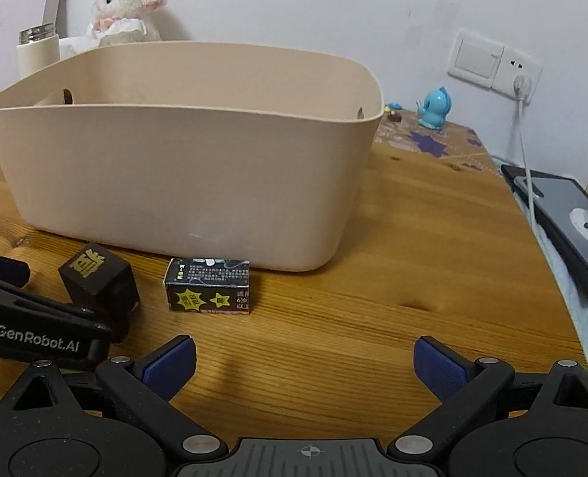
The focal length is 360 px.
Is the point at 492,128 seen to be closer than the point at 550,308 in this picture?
No

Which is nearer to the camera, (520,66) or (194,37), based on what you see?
(520,66)

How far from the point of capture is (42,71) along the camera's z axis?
0.247 metres

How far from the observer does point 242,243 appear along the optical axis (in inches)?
8.76

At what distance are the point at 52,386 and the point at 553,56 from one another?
0.751 metres

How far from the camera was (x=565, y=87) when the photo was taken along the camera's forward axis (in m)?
0.487

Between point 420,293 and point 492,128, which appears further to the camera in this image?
point 492,128

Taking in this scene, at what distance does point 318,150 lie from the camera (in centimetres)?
17.5

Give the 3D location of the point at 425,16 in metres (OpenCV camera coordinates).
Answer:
(0.212, -0.374, 0.487)

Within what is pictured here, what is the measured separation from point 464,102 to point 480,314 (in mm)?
477

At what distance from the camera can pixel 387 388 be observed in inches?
7.36

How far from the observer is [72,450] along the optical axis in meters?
0.047

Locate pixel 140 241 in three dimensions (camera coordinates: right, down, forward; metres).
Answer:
(-0.105, 0.001, 0.231)

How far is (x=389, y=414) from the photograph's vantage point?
17.4 cm

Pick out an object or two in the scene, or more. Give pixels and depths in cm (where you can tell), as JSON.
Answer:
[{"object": "box", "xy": [210, 286], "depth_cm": 20.4}, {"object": "cable", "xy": [522, 84]}, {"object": "cube", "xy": [98, 281], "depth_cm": 18.5}, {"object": "white stand", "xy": [587, 231], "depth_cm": 43.0}]

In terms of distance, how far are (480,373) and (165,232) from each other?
0.197m

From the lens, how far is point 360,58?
559mm

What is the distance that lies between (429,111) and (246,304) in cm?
46.1
